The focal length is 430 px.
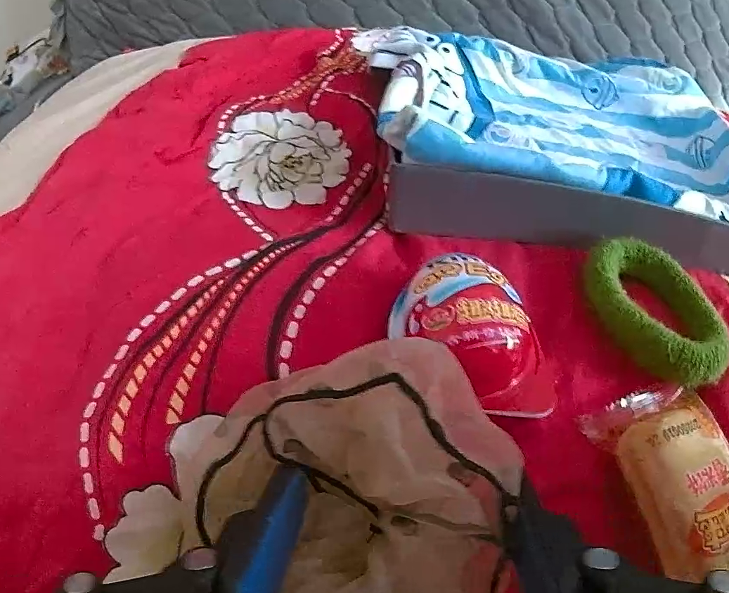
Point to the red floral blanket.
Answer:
(61, 302)

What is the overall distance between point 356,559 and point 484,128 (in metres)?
0.279

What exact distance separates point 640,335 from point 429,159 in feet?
0.380

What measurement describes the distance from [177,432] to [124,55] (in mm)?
606

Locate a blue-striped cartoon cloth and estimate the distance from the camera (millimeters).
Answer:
(588, 119), 322 millimeters

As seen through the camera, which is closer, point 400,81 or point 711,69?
point 400,81

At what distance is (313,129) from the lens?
27.3 cm

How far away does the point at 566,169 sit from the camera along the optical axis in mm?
180

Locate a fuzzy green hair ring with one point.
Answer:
[659,316]

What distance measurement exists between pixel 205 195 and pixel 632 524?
243 millimetres

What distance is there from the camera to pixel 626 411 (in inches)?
5.47

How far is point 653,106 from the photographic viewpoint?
312mm

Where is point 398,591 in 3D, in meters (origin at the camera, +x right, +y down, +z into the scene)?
(0.007, 0.067, 0.083)

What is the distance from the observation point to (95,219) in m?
0.196

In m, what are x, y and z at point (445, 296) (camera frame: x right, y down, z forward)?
(0.026, 0.000, 0.139)

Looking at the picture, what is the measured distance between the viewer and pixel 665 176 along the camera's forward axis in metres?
0.266

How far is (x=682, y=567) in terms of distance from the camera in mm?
87

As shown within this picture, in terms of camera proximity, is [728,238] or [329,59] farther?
[329,59]

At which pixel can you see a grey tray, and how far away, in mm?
[553,217], 196 mm

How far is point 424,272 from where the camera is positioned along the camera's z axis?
0.509 feet

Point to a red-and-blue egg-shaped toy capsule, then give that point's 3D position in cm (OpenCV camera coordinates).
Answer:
[476, 330], at (3.4, 1.0, 13.1)

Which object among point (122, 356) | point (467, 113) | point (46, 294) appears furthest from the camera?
point (467, 113)
